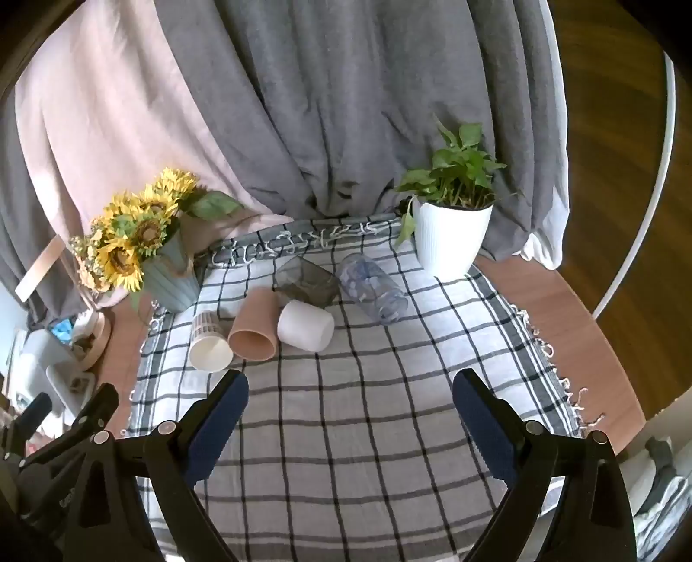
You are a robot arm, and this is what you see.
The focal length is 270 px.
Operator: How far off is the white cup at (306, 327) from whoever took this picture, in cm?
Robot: Maybe 36.7 cm.
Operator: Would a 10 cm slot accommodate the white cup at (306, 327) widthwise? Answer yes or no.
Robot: yes
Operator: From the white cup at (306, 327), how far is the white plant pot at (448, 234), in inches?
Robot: It comes to 10.2 in.
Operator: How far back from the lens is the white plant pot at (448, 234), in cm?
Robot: It's roughly 39.6 cm from the lens.
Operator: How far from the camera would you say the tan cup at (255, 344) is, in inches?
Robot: 15.8 in from the camera.
